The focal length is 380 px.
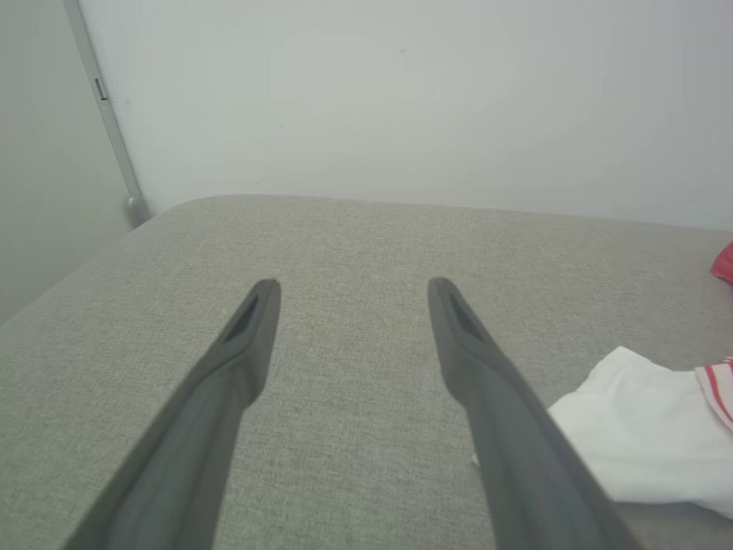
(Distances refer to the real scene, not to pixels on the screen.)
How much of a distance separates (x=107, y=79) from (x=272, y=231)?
557 millimetres

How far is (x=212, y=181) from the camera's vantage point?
750 mm

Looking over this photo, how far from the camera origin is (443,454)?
0.653ft

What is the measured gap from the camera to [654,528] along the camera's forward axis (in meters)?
0.17

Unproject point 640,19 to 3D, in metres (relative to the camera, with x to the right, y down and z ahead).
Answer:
(0.372, -0.347, 0.477)

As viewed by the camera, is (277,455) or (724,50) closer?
(277,455)

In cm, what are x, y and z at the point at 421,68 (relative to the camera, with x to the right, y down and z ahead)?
(8.5, -31.9, 56.3)

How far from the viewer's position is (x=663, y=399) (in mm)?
200

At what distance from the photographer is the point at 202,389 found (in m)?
0.07

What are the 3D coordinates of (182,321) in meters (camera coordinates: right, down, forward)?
(-0.139, 0.035, 0.283)

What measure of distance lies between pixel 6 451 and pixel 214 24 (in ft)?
2.08

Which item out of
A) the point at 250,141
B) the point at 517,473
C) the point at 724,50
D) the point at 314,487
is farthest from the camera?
the point at 250,141

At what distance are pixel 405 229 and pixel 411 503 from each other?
276 millimetres

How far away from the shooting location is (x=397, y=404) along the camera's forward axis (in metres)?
0.22

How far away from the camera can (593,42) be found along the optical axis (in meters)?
0.50

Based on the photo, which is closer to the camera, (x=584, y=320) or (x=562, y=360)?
(x=562, y=360)

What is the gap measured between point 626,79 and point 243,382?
26.36 inches

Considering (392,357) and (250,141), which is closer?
(392,357)

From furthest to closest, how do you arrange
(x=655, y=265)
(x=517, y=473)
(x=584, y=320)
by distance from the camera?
(x=655, y=265) → (x=584, y=320) → (x=517, y=473)

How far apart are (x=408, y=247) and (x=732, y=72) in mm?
554

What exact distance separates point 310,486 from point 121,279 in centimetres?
26.8

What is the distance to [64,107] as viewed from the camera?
0.60m

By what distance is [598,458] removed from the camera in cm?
18.1
